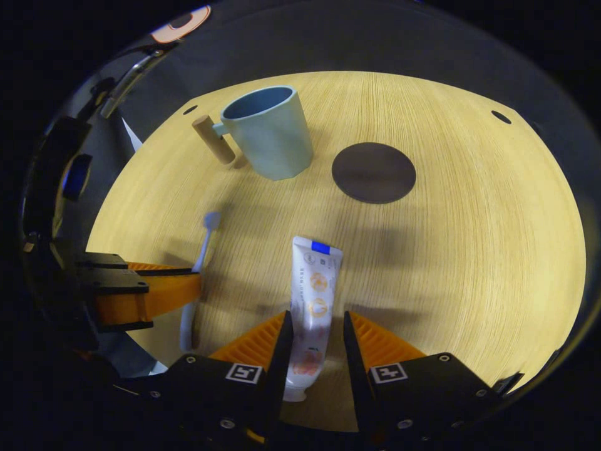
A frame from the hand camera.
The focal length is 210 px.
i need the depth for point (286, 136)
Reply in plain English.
Its depth is about 185 millimetres.
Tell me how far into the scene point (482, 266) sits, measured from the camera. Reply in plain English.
Maybe 140 millimetres.
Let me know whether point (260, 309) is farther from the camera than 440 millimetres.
no
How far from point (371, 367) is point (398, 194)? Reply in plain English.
Just about 182 millimetres.
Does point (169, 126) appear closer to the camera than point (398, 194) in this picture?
no
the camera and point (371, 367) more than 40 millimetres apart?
yes
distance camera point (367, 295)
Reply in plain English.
About 164 millimetres from the camera.
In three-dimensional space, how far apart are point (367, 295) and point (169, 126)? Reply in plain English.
Roughly 733 millimetres.
